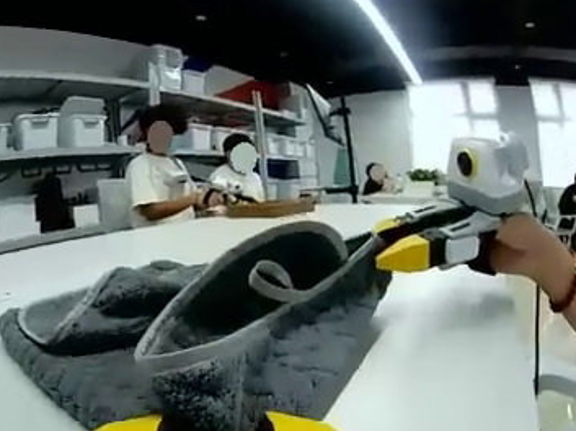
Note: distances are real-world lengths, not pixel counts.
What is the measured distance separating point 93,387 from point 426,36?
515.5 cm

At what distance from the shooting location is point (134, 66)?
295.6 centimetres

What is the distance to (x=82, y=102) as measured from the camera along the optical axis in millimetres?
2045

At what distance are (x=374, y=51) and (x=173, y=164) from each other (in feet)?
12.900

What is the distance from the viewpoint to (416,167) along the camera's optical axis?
5599mm

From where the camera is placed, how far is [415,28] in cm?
385.6

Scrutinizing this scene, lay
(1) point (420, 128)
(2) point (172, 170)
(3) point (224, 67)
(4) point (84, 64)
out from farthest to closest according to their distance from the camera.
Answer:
(1) point (420, 128) → (3) point (224, 67) → (4) point (84, 64) → (2) point (172, 170)

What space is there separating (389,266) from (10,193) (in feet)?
9.232

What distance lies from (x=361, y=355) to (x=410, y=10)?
14.171ft

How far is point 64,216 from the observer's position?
218.1cm

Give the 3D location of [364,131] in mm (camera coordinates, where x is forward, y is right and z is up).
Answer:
(5958, 1402, 1497)

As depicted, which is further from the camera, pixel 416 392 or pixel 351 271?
pixel 351 271

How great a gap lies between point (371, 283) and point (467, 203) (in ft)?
0.475

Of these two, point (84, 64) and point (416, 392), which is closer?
point (416, 392)

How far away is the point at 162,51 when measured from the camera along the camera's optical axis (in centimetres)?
271.4

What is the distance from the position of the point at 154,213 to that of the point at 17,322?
56.97 inches

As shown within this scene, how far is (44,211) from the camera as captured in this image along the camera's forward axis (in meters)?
2.058

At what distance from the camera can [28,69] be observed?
2.127 metres

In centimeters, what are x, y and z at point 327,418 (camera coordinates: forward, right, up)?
(16.0, 2.6, -10.5)

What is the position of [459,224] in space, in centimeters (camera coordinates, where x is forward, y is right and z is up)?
(30.6, 16.7, -0.3)

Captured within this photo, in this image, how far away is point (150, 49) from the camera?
2.730 metres

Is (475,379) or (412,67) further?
(412,67)

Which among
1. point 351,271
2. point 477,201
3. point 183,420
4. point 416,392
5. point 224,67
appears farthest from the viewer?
point 224,67
